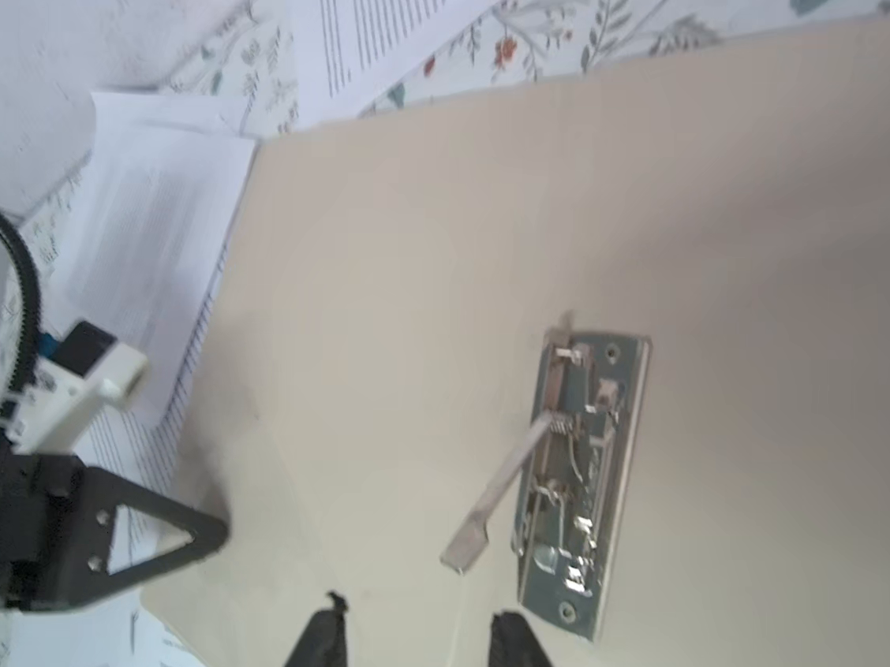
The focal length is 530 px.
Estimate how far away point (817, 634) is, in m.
0.15
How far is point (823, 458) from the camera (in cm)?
15.4
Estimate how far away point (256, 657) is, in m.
0.28
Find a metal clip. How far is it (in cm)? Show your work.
Pixel: (585, 478)
Opposite edges: (518, 595), (640, 337)
Size in the image = √((640 − 518)² + (595 − 337)²) = 285 px
True size ≈ 10.1 cm
Distance = focal length × true size ÷ size in the image = 530 × 10.1 ÷ 285 = 18.8 cm
